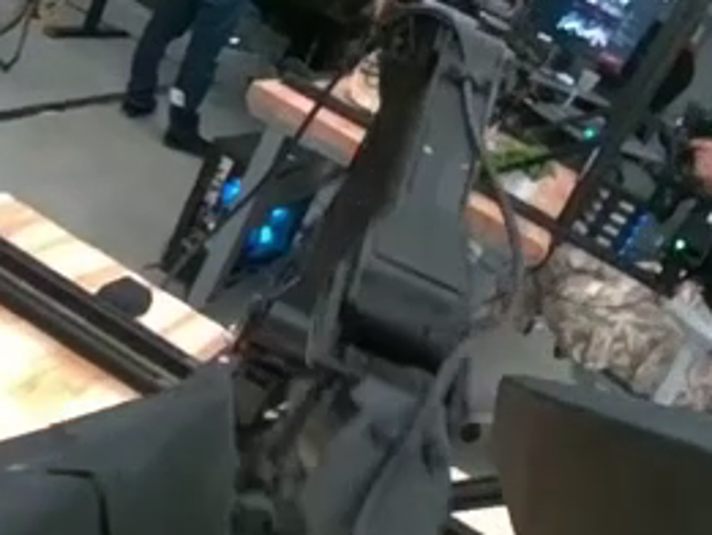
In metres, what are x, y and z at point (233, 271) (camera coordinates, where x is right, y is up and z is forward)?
(-0.345, -0.011, 2.446)

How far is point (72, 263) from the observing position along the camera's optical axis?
0.936 m

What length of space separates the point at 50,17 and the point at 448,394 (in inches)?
180.06

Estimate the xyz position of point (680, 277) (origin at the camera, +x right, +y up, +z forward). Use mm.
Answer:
(814, -24, 2297)

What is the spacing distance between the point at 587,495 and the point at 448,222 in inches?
14.08

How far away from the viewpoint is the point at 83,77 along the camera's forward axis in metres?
4.235

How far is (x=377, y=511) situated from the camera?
395mm

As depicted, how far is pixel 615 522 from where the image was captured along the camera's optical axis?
79mm

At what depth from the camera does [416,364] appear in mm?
413

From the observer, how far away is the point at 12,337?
31.20 inches

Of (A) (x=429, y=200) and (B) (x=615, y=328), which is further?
(B) (x=615, y=328)

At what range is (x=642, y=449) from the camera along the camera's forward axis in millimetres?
74

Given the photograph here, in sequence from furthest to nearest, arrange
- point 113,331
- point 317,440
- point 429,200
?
point 113,331 → point 429,200 → point 317,440

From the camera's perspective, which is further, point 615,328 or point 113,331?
point 615,328

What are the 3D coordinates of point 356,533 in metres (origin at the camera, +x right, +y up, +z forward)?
(-0.001, -0.118, 0.393)

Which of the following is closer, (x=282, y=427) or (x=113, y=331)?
(x=282, y=427)

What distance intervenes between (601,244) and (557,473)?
2337 millimetres

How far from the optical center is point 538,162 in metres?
2.367

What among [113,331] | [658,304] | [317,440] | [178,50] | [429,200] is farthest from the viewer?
[178,50]

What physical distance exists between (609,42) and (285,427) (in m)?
3.141

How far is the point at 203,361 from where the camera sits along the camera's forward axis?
868 mm

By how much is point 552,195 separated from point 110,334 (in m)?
1.640

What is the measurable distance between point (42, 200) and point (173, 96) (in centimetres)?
105.8
